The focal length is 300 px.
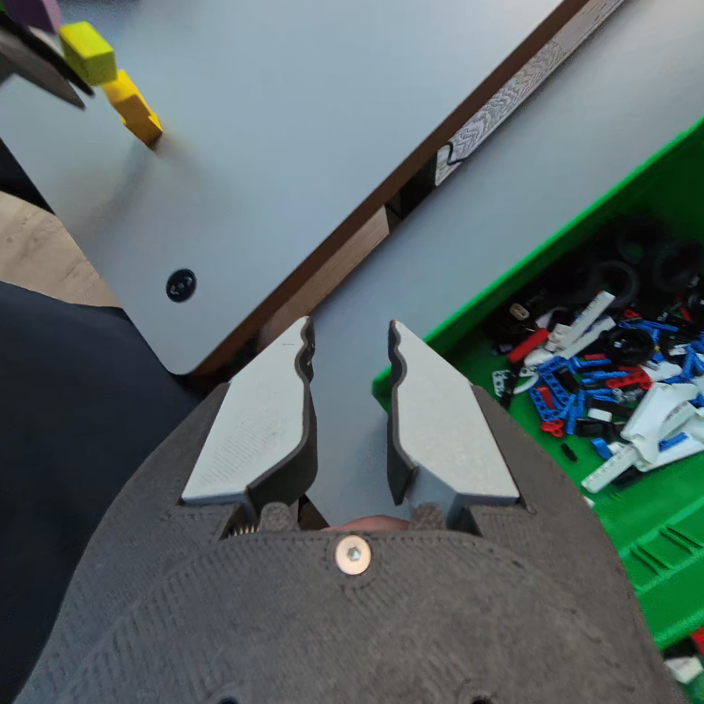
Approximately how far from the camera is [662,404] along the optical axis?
0.24 metres

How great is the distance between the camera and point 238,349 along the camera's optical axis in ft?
1.03

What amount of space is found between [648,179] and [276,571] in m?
0.33

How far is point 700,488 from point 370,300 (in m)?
0.29

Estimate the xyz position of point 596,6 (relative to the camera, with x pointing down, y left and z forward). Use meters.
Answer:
(-0.340, -0.241, 0.290)

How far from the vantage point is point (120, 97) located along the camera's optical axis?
27.2 centimetres

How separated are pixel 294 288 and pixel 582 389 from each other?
0.28 metres

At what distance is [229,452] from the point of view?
0.234 ft

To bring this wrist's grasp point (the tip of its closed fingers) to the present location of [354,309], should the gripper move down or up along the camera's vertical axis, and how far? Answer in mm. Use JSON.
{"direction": "up", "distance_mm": 32}

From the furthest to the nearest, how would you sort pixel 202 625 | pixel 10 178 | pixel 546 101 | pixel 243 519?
pixel 10 178, pixel 546 101, pixel 243 519, pixel 202 625

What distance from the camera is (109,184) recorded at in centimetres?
32.8

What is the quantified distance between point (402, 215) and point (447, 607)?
34.3 cm

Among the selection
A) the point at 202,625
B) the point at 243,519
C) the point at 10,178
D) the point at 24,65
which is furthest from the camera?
the point at 10,178

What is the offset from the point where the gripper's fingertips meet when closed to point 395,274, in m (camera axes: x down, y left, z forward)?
(-0.068, -0.046, 0.160)

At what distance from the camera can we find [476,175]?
0.30m

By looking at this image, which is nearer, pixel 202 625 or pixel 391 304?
pixel 202 625

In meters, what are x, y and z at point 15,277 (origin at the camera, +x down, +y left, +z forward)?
(-0.362, 1.634, 1.433)

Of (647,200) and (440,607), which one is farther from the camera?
(647,200)

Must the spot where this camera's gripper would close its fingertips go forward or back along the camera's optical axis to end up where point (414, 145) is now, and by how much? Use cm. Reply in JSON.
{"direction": "forward", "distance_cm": 10.5}

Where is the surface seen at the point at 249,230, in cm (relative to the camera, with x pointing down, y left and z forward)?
(-11.7, 9.8, 28.3)

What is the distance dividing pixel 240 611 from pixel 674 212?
0.37 m

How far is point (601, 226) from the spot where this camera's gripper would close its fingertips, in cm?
26.2

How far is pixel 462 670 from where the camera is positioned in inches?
1.52

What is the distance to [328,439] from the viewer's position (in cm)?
31.2

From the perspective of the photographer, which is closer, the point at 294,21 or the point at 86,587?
the point at 86,587

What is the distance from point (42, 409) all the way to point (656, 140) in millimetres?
543

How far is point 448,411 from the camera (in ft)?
0.28
